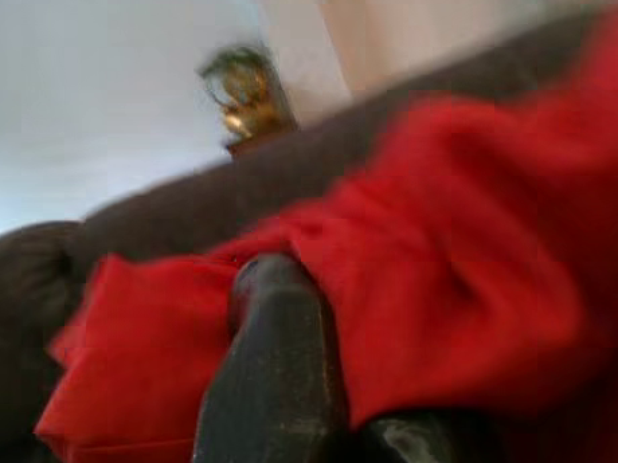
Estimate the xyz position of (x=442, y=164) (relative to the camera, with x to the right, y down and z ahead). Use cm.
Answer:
(1.7, -0.8, 7.0)

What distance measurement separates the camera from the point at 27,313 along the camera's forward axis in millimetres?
550

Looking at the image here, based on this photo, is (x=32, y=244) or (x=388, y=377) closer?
(x=388, y=377)

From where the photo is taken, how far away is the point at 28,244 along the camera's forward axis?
1.917ft

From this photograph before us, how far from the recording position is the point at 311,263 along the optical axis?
79 millimetres

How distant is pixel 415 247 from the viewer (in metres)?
0.070

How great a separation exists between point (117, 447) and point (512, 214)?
0.221ft

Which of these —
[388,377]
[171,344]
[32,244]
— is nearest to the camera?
[388,377]

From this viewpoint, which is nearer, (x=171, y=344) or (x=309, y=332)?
(x=309, y=332)

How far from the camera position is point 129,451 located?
3.28 inches

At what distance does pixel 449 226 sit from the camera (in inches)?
2.66

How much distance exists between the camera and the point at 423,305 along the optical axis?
0.065m

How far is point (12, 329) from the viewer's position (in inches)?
21.49

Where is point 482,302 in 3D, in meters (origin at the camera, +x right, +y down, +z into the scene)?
(0.020, 0.008, 0.064)

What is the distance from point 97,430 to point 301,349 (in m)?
0.045

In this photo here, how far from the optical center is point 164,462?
0.083m

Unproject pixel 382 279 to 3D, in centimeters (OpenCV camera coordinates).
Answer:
(0.9, 0.6, 6.9)

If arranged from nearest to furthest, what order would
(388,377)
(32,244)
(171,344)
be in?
(388,377) < (171,344) < (32,244)

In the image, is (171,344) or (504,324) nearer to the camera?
(504,324)
